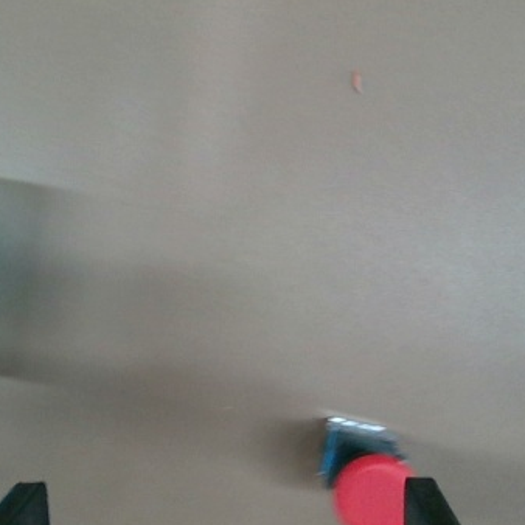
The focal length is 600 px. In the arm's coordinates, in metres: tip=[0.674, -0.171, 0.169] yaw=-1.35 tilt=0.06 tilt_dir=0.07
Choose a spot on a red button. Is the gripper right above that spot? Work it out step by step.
Red button: at (370, 494)
Spot straight below the gripper: (247, 366)
Error right in the image ≈ 0.056 m
Error up in the image ≈ -0.042 m
Image right, in the arm's axes = (cos(yaw), sin(yaw)) = (cos(-1.35), sin(-1.35)) = (0.219, -0.976)
Image up, in the arm's axes = (-sin(yaw), cos(yaw)) = (0.976, 0.219)
Move = error right * image right + error up * image up = 0.056 * (0.219, -0.976) + (-0.042) * (0.976, 0.219) = (-0.029, -0.064) m
New position = tip + move = (0.674, -0.171) + (-0.029, -0.064) = (0.645, -0.235) m
Distance to move = sqrt((-0.029)^2 + (-0.064)^2) = 0.070 m
Lined up (within 0.02 m)? 0.070 >= 0.02, so no
